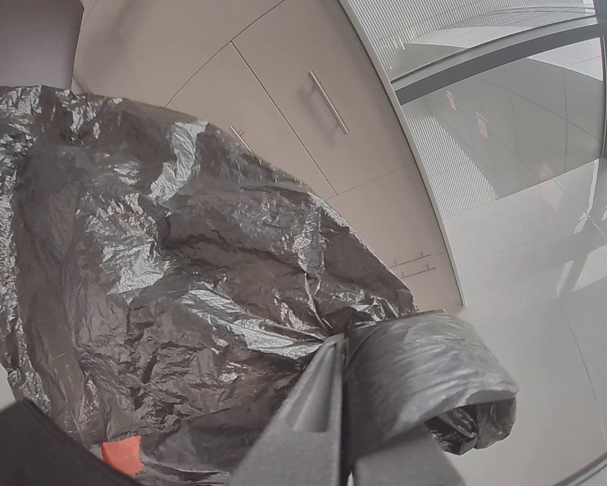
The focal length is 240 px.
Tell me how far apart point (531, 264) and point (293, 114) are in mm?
1163

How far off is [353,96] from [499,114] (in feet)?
2.844

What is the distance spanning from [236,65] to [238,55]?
0.022 meters

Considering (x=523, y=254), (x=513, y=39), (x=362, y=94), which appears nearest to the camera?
(x=362, y=94)

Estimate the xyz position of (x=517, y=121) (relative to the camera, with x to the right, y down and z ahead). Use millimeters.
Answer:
(976, -553, 718)

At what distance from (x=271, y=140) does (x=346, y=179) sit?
209 millimetres

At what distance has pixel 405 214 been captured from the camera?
61.5 cm

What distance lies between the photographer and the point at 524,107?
2.176 ft

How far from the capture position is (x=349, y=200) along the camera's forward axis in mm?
618

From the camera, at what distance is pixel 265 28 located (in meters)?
0.350

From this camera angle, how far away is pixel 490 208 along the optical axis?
1.052m

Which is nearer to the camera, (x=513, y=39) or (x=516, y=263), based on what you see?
(x=513, y=39)

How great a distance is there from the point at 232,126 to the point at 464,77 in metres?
0.838

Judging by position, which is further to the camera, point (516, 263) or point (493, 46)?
point (516, 263)

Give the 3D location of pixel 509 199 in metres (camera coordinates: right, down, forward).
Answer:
(1.144, -0.223, 0.997)

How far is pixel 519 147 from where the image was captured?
31.69 inches

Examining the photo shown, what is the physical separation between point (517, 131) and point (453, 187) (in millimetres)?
445

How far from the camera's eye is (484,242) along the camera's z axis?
98.8 centimetres

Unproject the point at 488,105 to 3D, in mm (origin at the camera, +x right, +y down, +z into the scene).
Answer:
(775, -582, 707)

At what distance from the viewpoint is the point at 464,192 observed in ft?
3.493

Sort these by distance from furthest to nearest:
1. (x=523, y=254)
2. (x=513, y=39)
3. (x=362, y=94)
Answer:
(x=523, y=254), (x=513, y=39), (x=362, y=94)

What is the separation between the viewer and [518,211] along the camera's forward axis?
92.9 centimetres

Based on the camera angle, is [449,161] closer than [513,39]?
No
